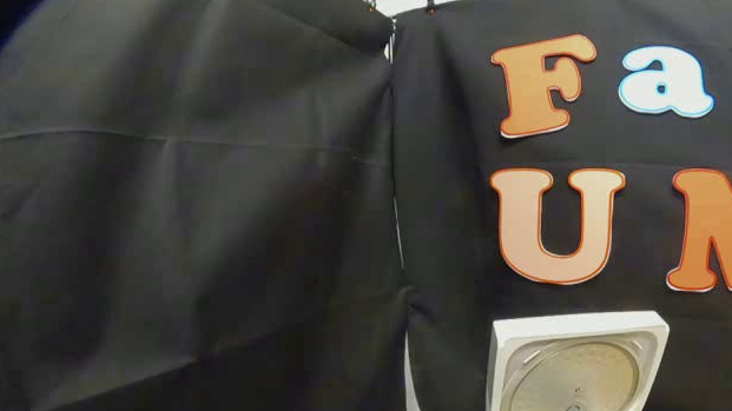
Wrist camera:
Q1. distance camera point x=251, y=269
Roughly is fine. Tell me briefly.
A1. About 675 millimetres.

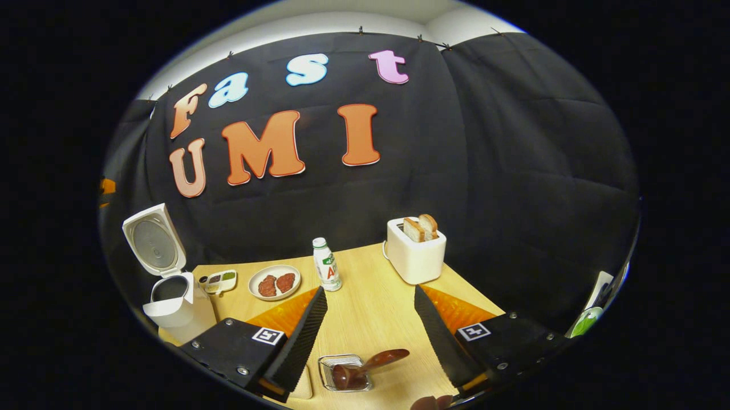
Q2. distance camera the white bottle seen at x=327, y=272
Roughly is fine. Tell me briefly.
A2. About 451 millimetres.

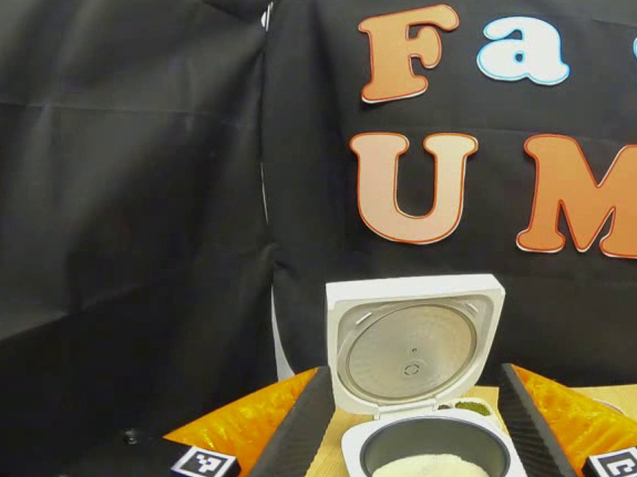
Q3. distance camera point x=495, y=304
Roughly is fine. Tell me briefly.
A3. About 383 millimetres.

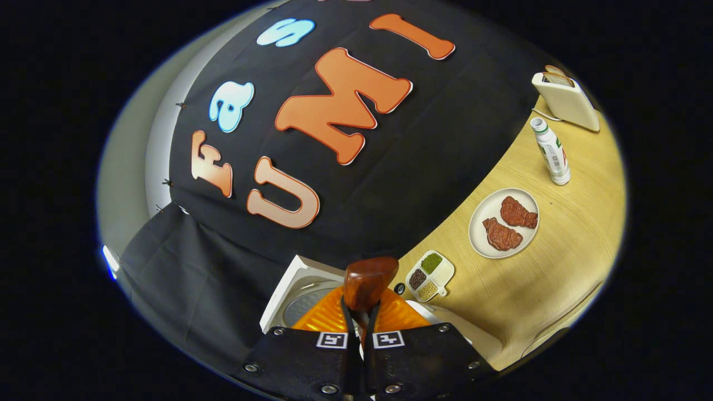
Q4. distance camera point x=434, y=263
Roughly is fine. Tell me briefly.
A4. About 489 millimetres.

